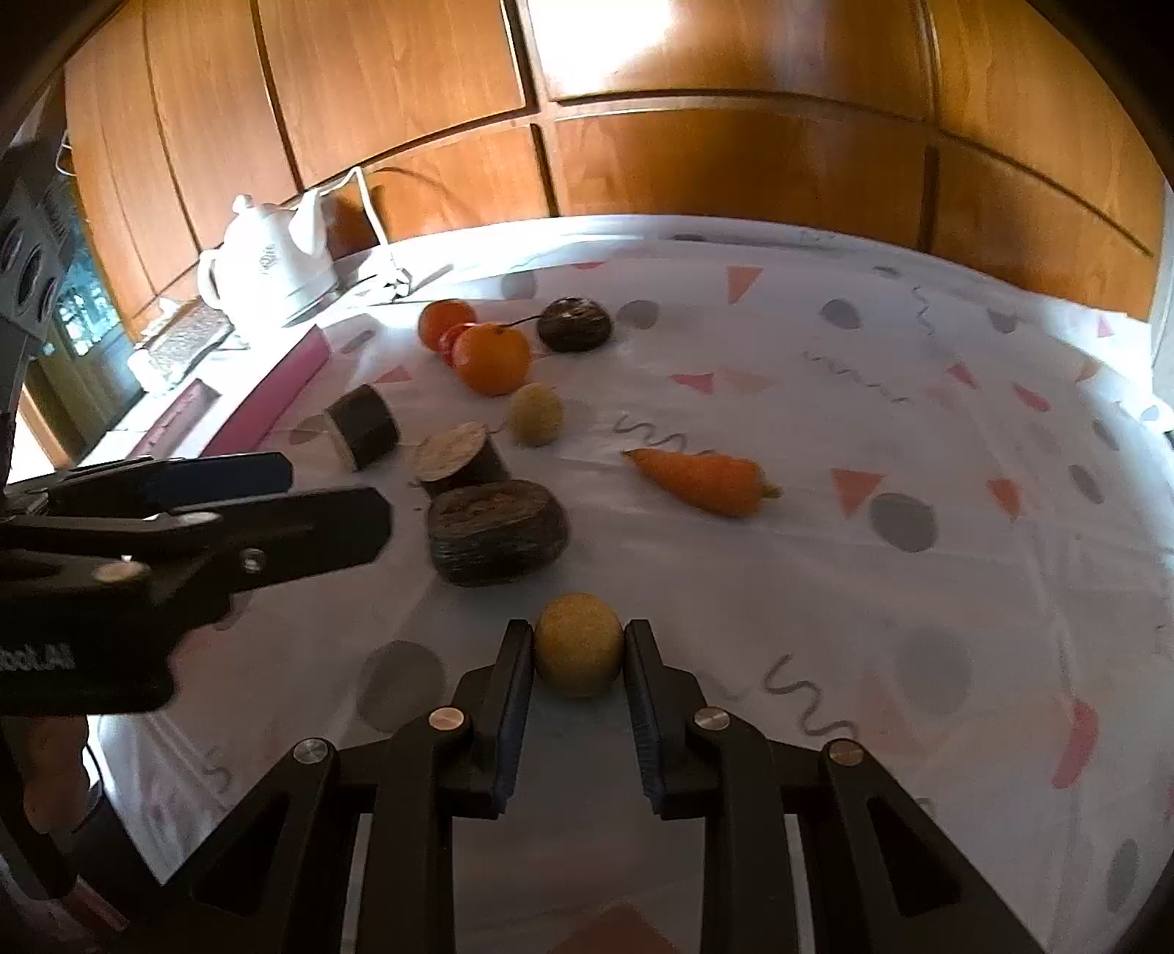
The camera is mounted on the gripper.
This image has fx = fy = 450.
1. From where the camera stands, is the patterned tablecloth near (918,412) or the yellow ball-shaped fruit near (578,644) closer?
yellow ball-shaped fruit
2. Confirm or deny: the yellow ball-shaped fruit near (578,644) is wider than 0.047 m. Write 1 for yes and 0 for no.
0
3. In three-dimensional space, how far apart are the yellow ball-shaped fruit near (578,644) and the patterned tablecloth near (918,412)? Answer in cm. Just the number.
20.5
